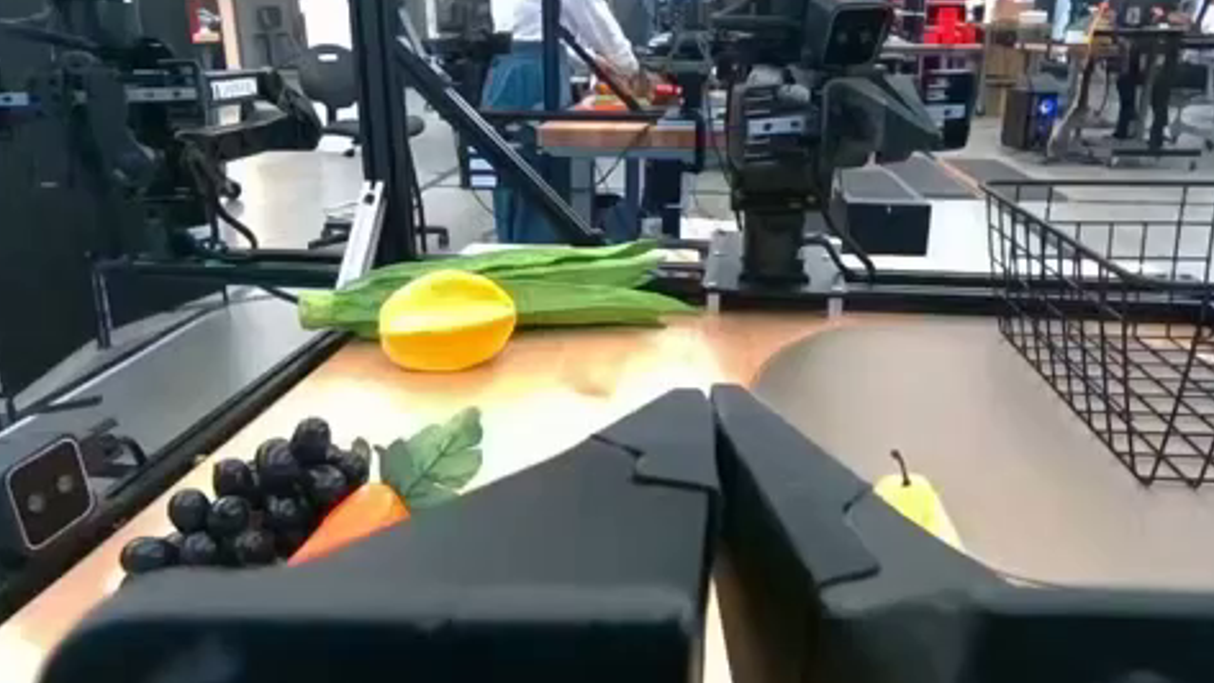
Which would a tape measure from the camera show a smaller reading for, the orange carrot or the yellow fruit at pixel (447, 314)?
The orange carrot
If the two objects were actually the same size, which would look bigger in the image, the yellow fruit at pixel (447, 314) or the orange carrot?
The orange carrot
Compared with the spot now at the image centre, does the orange carrot slip out of the picture later or earlier when the camera turns right?
Earlier
